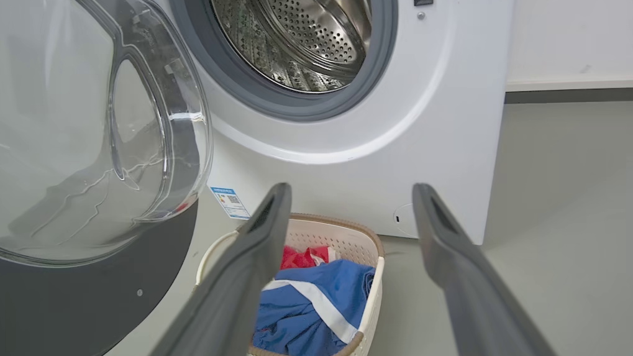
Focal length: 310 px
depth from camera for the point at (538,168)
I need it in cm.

about 71.4 centimetres

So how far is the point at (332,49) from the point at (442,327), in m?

about 0.698 metres

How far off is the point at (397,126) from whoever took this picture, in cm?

about 46.8 centimetres

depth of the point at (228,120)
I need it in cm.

about 59.8 centimetres

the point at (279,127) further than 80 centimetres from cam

nope

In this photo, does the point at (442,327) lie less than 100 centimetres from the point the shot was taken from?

yep

